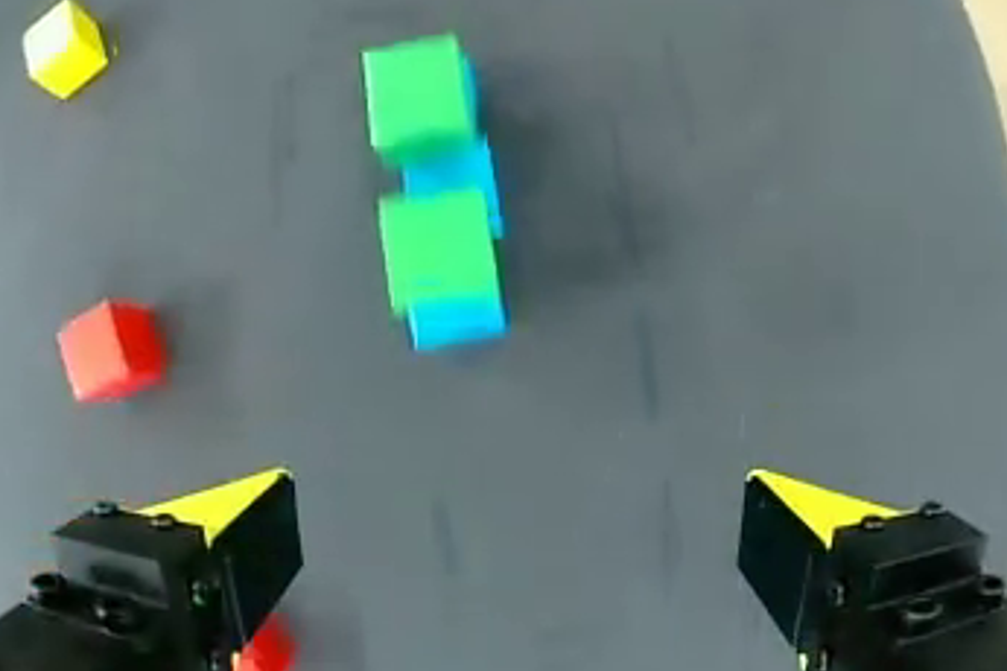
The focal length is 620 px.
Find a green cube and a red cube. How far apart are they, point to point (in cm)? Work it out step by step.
Green cube: pixel (436, 234), depth ≈ 16.7 cm
Red cube: pixel (109, 342), depth ≈ 18.6 cm
Difference in the image plane ≈ 13.5 cm
Depth difference = 18.6 - 16.7 = 1.9 cm
Total distance = √(difference in the image plane² + depth difference²) = √(13.5² + 1.9²) = 13.6 cm
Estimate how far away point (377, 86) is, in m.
0.172
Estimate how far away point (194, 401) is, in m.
0.213
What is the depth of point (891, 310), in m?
0.227
